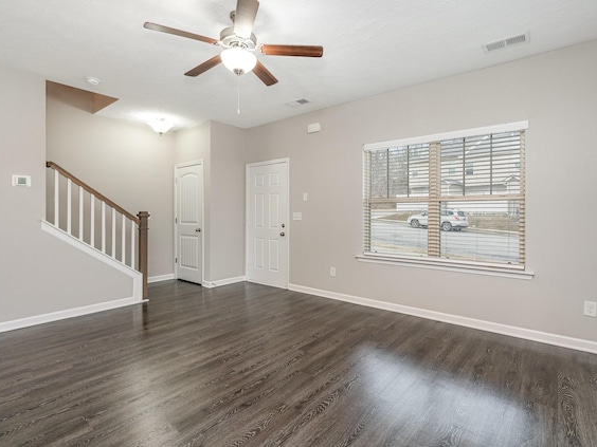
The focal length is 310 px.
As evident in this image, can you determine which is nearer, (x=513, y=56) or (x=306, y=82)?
(x=513, y=56)

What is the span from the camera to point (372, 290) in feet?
13.7

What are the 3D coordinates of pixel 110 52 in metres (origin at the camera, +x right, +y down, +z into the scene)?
(-1.80, -1.65, 3.10)

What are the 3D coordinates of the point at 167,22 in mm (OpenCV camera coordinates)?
(-1067, -1652, 2623)

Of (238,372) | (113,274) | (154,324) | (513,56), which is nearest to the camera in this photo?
(238,372)

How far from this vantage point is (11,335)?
3296mm

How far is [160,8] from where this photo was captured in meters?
2.44

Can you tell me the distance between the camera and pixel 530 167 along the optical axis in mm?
3010

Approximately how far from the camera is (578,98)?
279 cm

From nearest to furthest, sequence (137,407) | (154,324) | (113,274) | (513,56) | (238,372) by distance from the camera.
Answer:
(137,407)
(238,372)
(513,56)
(154,324)
(113,274)

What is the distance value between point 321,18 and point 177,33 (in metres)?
1.12

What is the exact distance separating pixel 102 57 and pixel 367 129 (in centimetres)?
306

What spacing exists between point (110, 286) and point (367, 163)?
3766 millimetres

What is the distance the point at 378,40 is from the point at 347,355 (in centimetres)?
283

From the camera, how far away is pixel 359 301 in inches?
169

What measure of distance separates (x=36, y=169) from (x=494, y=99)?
200 inches

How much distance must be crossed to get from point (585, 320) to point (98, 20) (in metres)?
4.93

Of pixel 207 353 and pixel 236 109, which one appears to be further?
pixel 236 109

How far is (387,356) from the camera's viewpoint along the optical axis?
8.89ft

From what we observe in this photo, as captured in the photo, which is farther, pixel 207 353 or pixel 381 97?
pixel 381 97

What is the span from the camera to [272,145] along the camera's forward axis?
5349 millimetres

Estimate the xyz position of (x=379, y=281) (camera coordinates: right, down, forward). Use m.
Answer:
(1.07, 0.76, 4.09)

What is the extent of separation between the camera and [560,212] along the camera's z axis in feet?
9.40
